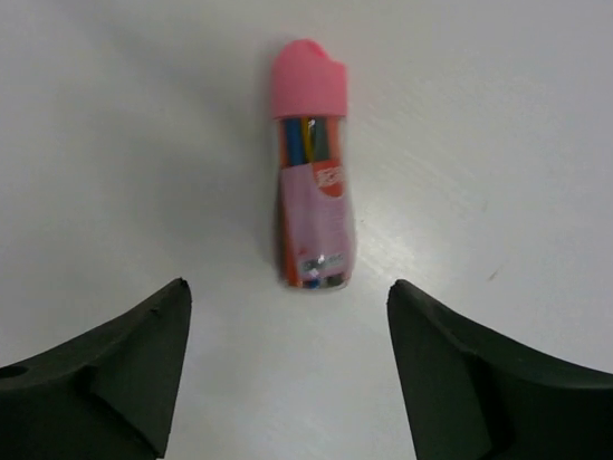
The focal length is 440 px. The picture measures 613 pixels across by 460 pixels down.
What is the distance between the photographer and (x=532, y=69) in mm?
266

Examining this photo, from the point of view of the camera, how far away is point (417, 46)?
25.8 centimetres

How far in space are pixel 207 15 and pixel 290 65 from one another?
6.5 cm

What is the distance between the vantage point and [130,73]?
0.247 metres

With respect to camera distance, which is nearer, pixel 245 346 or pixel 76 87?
pixel 76 87

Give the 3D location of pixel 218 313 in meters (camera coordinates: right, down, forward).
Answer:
(-0.056, 0.052, 0.276)

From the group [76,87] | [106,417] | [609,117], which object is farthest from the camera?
[609,117]

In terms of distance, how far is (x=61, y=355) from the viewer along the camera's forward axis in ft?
0.273

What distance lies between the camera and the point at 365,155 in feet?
0.875

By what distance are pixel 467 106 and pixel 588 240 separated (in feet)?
0.398

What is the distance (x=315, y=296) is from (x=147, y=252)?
4.21 inches

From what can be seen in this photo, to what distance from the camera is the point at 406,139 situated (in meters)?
0.267

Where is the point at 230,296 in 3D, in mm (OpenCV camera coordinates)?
(-48, 42, 275)

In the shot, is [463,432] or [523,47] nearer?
[463,432]

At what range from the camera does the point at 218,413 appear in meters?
0.288

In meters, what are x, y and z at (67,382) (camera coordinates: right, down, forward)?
(-0.037, 0.024, 0.068)

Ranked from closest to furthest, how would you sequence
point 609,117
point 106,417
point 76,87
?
point 106,417, point 76,87, point 609,117

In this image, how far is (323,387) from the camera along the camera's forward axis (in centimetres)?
29.1

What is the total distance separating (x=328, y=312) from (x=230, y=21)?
184 mm

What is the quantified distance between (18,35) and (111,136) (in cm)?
7.4

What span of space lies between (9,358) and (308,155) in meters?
0.227

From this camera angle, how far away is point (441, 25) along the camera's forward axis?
0.257 metres

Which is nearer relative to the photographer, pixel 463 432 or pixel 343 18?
pixel 463 432
